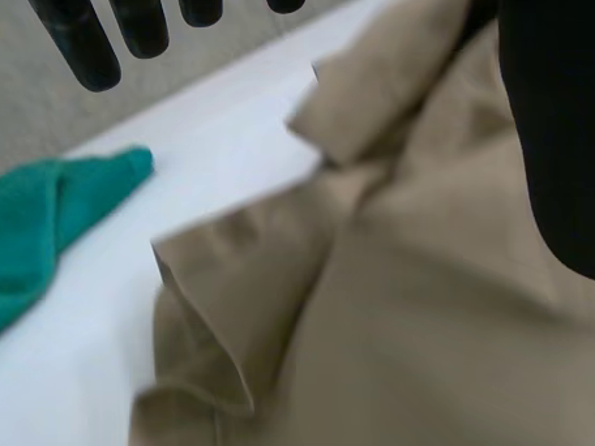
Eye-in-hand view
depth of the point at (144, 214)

0.361 m.

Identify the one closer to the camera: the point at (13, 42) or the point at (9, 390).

The point at (9, 390).

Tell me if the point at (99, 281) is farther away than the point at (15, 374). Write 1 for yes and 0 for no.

1

